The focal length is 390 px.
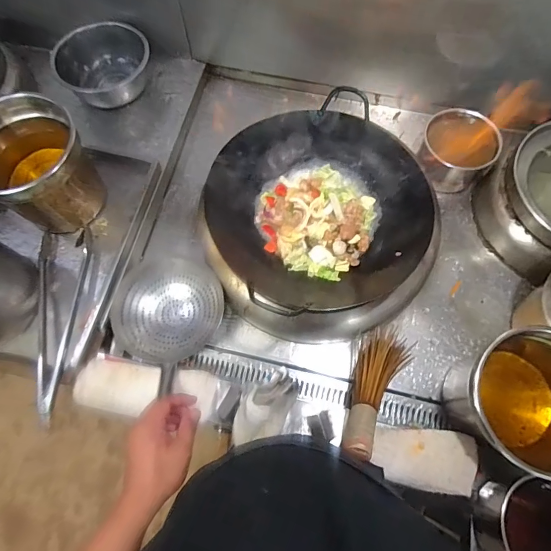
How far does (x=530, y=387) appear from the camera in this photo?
2.464 feet

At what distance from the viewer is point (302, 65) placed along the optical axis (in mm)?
1057

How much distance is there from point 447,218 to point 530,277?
224 millimetres

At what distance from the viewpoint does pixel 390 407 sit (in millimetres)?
825

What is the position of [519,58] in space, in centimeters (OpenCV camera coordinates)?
(56.9, -50.7, 90.8)

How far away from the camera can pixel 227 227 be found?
76.7cm

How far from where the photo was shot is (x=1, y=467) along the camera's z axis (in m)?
1.379

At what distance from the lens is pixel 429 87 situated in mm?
1033

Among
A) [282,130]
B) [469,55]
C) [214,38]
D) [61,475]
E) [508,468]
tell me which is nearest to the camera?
[508,468]

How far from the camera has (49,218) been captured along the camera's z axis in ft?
2.723

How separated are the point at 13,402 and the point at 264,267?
1.287 metres

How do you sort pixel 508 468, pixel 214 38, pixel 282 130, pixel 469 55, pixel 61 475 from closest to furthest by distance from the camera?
pixel 508 468 < pixel 282 130 < pixel 469 55 < pixel 214 38 < pixel 61 475

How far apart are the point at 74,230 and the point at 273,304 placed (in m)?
0.498

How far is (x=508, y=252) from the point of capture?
0.906m

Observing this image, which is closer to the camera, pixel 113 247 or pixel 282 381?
pixel 282 381

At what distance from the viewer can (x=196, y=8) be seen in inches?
38.69

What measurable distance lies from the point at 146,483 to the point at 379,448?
1.395 feet

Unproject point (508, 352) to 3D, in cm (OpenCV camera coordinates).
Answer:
(46.6, 15.3, 77.8)

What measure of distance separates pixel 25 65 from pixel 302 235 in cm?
93.0

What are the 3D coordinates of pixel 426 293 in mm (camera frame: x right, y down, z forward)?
(352, 41, 909)

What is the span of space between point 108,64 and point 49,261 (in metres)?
0.555

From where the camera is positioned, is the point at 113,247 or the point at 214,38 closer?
the point at 113,247

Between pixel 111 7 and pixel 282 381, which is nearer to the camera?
pixel 282 381
